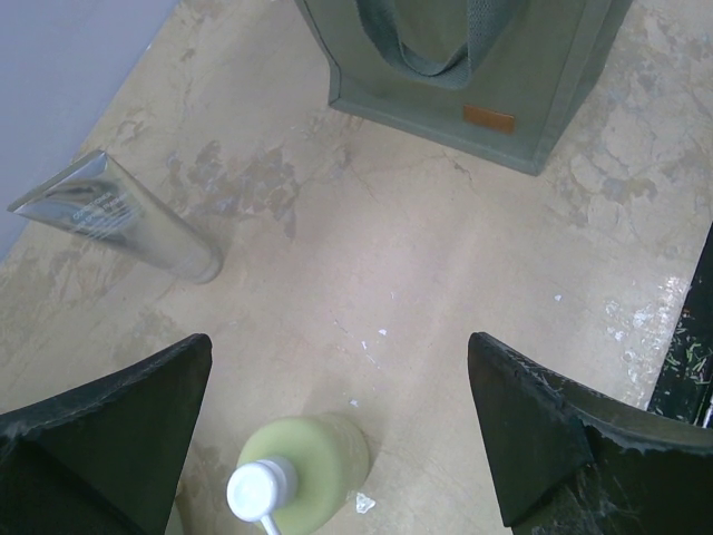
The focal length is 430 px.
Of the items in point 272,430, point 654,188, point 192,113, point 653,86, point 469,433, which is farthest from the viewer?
point 192,113

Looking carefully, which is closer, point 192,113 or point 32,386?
point 32,386

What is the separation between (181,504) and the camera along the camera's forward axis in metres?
0.407

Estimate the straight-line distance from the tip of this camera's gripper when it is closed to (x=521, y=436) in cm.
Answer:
6.7

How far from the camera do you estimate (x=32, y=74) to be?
49.3cm

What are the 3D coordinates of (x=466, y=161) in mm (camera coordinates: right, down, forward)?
(109, -116, 454)

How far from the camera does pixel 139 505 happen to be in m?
0.099

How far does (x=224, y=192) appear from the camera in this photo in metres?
0.500

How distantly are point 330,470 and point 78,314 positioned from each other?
37.7 cm

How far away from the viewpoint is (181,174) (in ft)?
1.705

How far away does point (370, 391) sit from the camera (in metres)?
0.405

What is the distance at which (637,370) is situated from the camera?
1.209ft

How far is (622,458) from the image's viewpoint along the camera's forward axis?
0.063 m

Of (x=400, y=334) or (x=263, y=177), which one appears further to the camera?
(x=263, y=177)

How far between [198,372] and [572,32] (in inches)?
12.16

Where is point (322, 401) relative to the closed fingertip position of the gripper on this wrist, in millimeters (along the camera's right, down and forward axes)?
(-29, 99, 263)

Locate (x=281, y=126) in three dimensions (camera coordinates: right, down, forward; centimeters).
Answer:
(-9.6, -17.1, 51.1)

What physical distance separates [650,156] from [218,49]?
0.525 metres

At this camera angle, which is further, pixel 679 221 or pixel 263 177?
pixel 263 177

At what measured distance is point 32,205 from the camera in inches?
11.75

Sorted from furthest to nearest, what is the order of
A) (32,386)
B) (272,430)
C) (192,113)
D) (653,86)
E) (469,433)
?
(192,113) > (32,386) > (653,86) > (469,433) > (272,430)

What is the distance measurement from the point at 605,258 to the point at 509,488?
0.353m

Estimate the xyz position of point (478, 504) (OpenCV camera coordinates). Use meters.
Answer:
(0.098, 0.196, 0.362)

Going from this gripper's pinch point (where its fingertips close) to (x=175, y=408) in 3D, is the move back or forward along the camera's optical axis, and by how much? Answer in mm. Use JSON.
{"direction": "back", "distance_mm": 29}

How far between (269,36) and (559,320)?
48.9cm

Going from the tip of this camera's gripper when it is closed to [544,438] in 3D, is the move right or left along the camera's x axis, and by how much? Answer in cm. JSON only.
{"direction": "right", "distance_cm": 4.6}

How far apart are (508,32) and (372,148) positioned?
7.99 inches
